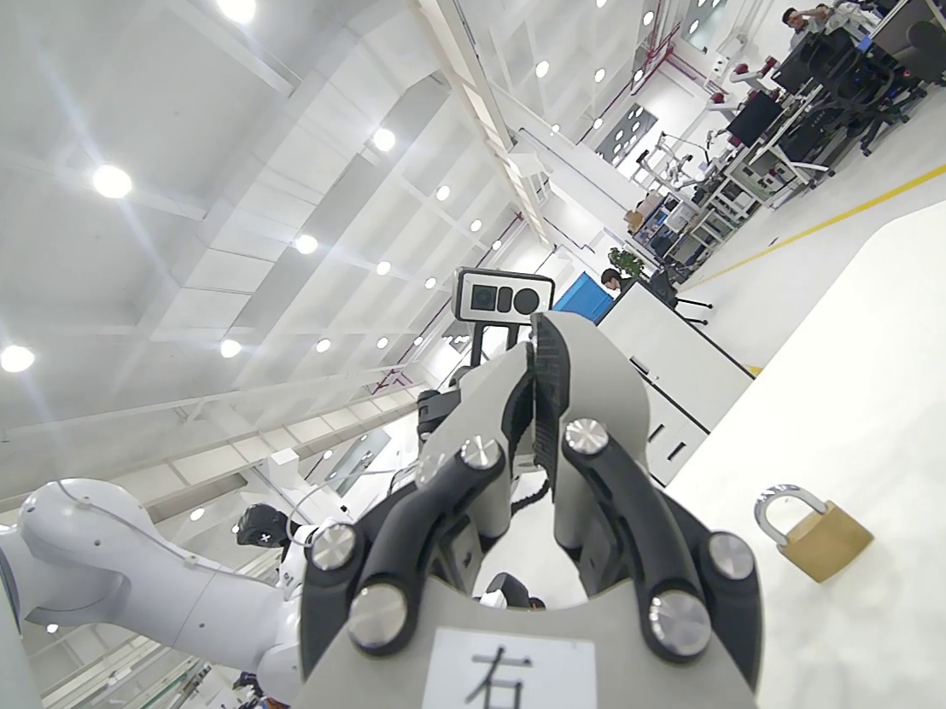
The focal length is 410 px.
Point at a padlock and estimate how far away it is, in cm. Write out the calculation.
Location: (811, 531)
Edge pixels: (763, 491), (850, 563)
Size in the image = sqrt((850 - 763)**2 + (563 - 491)**2) = 113 px
Actual size ~ 6.4 cm
Distance = focal length * actual size / size in the image = 410 * 6.4 / 113 = 23.2 cm
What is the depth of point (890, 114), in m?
3.11
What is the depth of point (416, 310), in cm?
691.4
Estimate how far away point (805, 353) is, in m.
0.44
